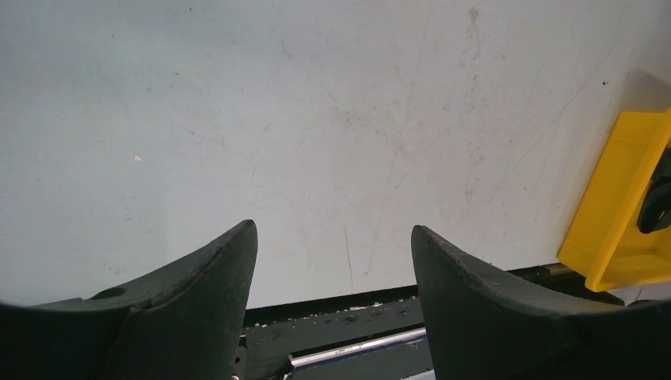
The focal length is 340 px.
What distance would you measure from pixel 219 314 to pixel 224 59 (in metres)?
0.17

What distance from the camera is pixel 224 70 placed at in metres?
0.21

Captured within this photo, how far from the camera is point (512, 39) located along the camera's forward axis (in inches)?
12.40

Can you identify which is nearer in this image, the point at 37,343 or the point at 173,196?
the point at 37,343

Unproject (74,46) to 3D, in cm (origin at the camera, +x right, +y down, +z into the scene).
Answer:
(-13.8, -7.6, 17.9)

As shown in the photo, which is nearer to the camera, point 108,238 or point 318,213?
point 108,238

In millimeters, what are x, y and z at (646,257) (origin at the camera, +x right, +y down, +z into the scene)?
(575, 125, 618)

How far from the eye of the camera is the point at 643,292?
652 mm

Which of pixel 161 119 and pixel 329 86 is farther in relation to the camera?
pixel 329 86

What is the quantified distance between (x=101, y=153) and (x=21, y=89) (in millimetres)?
46

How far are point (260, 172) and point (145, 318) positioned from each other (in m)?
0.19

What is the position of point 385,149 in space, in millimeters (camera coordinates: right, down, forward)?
(43, -35, 291)

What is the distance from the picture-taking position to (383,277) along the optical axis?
0.34m

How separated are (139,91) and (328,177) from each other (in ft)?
0.46

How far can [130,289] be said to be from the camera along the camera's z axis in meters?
0.08

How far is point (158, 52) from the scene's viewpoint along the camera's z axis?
0.20 metres

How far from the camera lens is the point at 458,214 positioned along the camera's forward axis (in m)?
0.36

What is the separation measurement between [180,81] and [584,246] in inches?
20.38

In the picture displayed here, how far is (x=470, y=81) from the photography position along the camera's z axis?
0.31 m

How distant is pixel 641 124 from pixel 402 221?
0.34 meters

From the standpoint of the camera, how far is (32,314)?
4.3 centimetres

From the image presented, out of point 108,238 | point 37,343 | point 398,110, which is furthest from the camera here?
point 398,110

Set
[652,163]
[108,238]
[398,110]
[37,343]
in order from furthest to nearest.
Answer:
1. [652,163]
2. [398,110]
3. [108,238]
4. [37,343]
